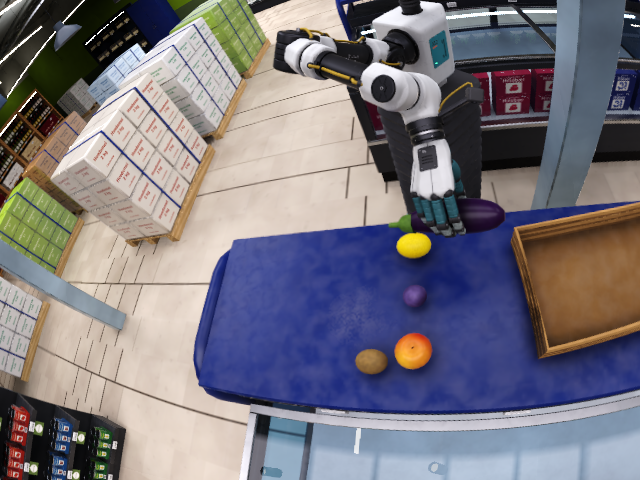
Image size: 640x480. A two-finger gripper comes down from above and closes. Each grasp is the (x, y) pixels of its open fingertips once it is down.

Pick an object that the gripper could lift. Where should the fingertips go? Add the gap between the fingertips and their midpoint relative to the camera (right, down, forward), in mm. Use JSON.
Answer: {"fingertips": [[393, 362], [434, 341]], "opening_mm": 90, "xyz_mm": [182, 218, 589]}

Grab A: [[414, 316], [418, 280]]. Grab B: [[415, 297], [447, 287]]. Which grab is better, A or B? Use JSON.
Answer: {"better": "A", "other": "finger_hits_object"}

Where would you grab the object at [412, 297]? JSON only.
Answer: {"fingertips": [[399, 303], [431, 293]]}

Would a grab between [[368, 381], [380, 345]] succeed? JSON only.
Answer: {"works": true}

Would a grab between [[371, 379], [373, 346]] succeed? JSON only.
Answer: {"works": true}

